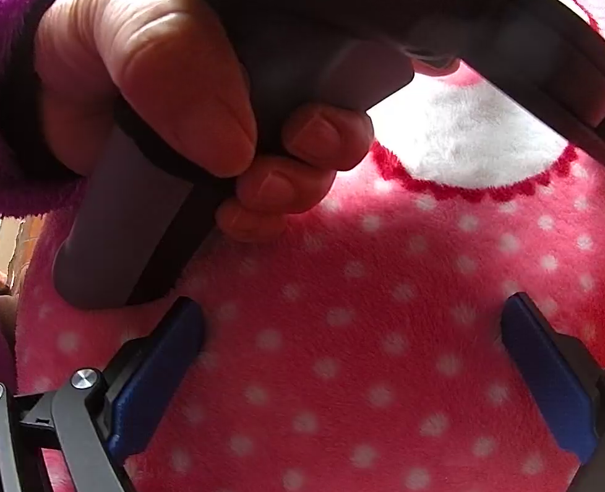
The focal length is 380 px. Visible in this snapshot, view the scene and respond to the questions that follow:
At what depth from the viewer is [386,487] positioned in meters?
0.11

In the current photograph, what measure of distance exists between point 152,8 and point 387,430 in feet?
0.44

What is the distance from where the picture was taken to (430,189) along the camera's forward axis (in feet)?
0.50

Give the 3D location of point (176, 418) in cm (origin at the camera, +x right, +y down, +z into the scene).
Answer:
(-4.8, 6.5, 12.8)

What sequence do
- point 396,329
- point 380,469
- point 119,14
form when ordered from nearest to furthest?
1. point 119,14
2. point 380,469
3. point 396,329

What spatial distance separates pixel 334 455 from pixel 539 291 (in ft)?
0.31

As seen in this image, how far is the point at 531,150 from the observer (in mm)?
149

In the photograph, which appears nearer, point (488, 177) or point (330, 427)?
point (330, 427)

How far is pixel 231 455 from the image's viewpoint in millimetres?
119

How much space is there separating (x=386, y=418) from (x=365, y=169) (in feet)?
0.34

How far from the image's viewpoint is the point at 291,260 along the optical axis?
5.88 inches

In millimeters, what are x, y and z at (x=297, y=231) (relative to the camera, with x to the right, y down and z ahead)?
(-2, -6, 154)

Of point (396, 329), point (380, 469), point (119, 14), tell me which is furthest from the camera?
point (396, 329)

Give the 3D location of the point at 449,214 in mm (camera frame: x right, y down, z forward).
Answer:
(59, -12, 146)

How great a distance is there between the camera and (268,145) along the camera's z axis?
10.2 cm

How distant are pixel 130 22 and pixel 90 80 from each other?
0.04m

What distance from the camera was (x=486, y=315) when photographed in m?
0.12

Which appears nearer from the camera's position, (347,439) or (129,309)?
(347,439)

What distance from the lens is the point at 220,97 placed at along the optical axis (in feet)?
0.24

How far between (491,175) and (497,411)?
98mm

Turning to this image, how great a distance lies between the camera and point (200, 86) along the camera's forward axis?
0.07m

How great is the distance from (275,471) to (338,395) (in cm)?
3.6
